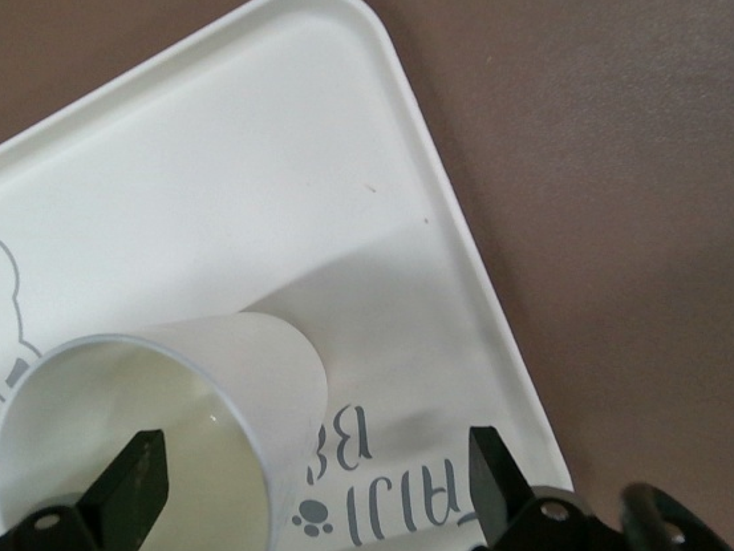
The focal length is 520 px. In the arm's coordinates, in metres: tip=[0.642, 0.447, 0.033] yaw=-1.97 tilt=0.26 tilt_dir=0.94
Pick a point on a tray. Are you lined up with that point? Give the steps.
Tray: pixel (255, 154)
Spot straight below the gripper: (317, 436)
Gap right in the picture ≈ -0.032 m
Gap up in the picture ≈ 0.093 m
Picture right, in the arm's axes = (cos(yaw), sin(yaw)) = (cos(-1.97), sin(-1.97)) = (-0.389, -0.921)
Picture up, in the arm's axes = (-sin(yaw), cos(yaw)) = (0.921, -0.389)
Move = gap right · picture right + gap up · picture up = -0.032 · (-0.389, -0.921) + 0.093 · (0.921, -0.389) = (0.098, -0.007) m
Target = tip + move = (0.642, 0.447) + (0.098, -0.007) = (0.740, 0.440) m
Distance to move = √(0.098² + (-0.007)²) = 0.098 m
Lined up (within 0.02 m)? 0.098 ≥ 0.02, so no
